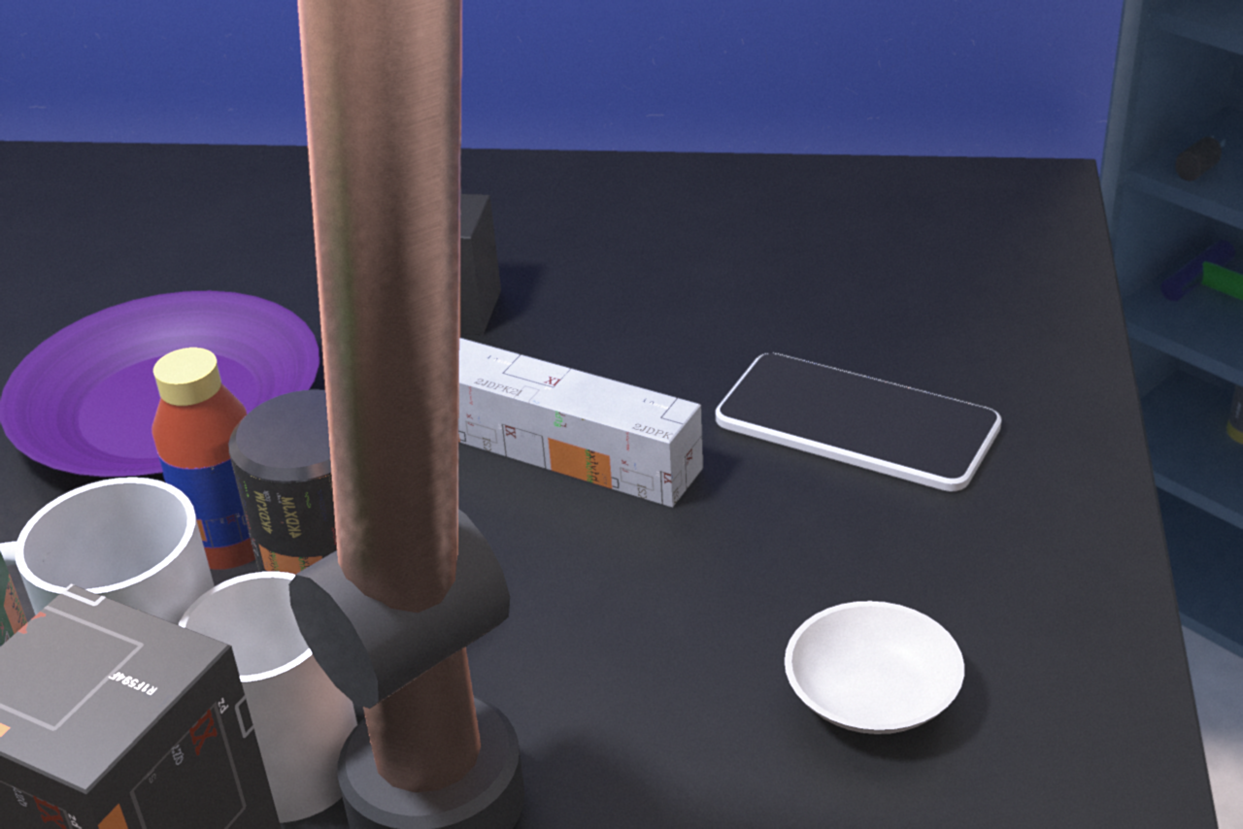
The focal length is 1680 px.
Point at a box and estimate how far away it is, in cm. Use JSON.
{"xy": [579, 423], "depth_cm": 88.5}
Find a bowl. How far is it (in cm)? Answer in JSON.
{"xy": [874, 667], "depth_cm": 78.1}
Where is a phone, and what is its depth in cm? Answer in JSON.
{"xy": [860, 420], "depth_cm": 92.5}
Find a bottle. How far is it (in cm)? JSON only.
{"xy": [202, 450], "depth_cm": 82.1}
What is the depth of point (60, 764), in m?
0.49
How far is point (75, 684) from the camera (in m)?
0.52
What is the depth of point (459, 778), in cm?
69.9
